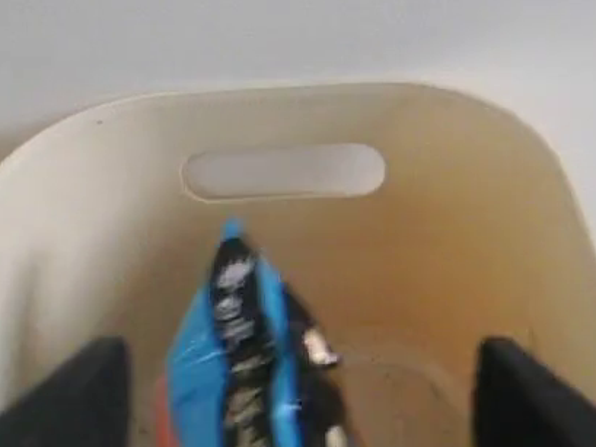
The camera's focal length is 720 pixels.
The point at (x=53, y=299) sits 10 in from the camera.
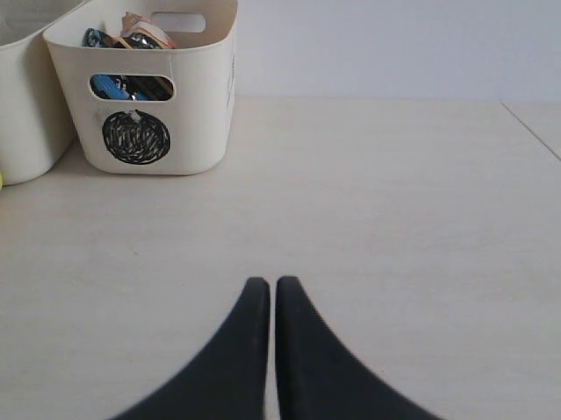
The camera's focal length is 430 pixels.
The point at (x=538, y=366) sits 12 in from the camera.
